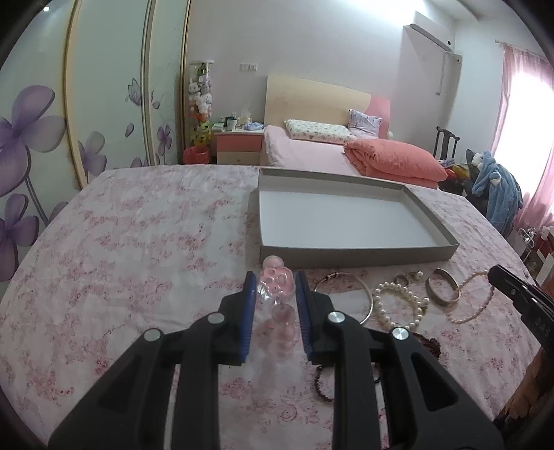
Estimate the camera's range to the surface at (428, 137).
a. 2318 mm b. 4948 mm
a

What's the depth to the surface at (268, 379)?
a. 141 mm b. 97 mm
a

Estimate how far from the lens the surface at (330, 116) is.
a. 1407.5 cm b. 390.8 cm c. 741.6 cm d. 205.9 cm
d

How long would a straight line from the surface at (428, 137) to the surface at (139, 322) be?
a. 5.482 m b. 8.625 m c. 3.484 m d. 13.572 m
c

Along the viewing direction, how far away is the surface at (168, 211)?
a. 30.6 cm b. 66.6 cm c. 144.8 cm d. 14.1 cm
a

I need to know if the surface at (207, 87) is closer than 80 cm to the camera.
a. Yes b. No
b

